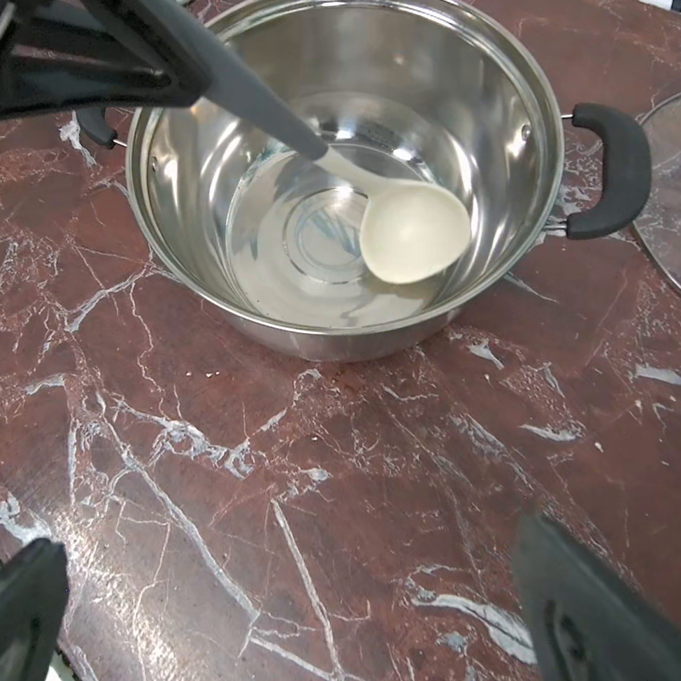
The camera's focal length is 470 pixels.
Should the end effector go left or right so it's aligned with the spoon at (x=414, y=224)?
right
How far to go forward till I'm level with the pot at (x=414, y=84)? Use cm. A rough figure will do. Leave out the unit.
32
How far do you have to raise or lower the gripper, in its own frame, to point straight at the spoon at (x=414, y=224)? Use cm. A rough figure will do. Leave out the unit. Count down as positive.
3
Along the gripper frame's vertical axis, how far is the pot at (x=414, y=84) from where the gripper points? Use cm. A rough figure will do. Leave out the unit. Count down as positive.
-5
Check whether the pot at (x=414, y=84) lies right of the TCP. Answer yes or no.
Yes.
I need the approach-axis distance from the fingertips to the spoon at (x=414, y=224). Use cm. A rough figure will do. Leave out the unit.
26
